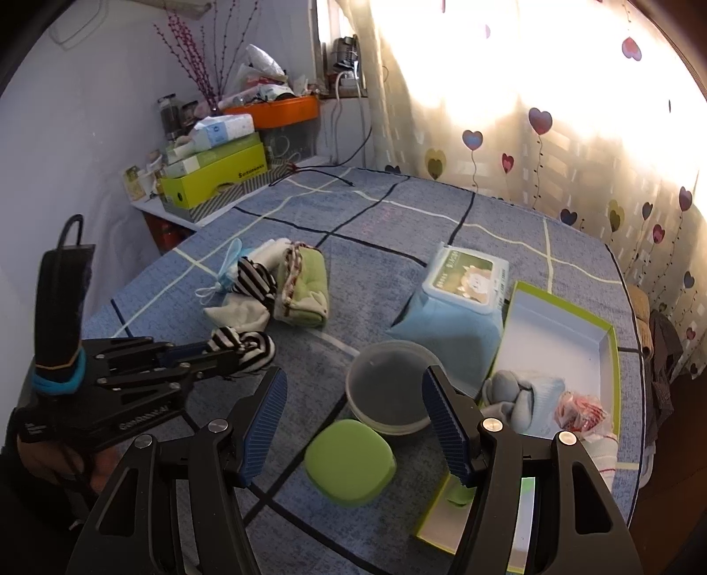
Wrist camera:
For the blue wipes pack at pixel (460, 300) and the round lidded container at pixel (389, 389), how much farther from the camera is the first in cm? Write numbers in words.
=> three centimetres
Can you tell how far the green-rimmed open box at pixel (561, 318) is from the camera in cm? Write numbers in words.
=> twenty-six centimetres
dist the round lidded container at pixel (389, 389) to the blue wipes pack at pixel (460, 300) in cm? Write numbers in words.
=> nine centimetres
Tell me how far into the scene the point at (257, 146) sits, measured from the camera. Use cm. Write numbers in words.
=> sixty-three centimetres
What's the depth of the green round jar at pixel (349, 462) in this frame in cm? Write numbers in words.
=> fourteen centimetres
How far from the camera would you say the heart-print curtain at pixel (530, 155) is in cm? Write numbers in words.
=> forty-seven centimetres
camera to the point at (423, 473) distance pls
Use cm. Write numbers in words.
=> seventeen centimetres
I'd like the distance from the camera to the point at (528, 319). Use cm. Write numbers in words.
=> twenty-seven centimetres
